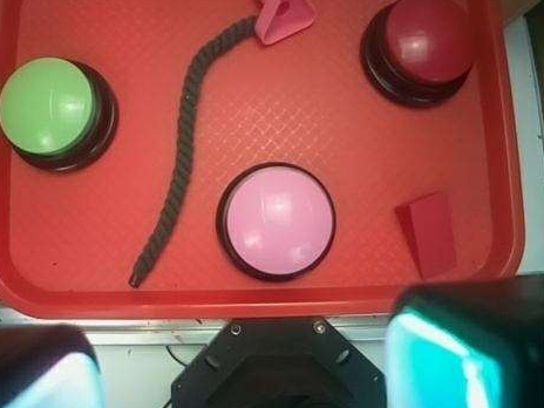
Give me the depth of the spot at pixel [12, 35]. (in millimetres) Return JSON. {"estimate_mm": 290}
Need depth of the spot at pixel [5, 25] from the camera. (in millimetres) Return JSON. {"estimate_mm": 284}
how far apart the spot at pixel [25, 201] and the spot at pixel [5, 25]
(in millimetres) Return JSON. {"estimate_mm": 143}
Estimate the camera's range to the spot at pixel [25, 201]. (in millimetres) Return JSON. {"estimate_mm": 284}
